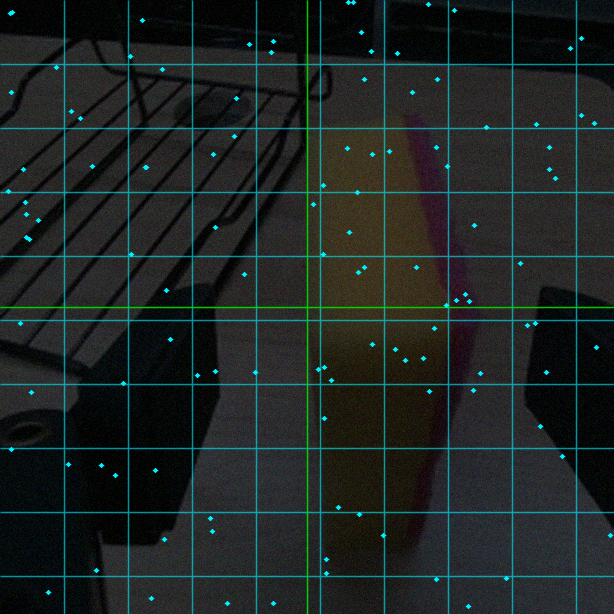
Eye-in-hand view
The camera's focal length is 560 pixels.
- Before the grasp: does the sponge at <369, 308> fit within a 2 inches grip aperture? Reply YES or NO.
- YES
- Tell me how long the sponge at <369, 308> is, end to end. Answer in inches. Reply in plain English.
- It's about 5 inches long.
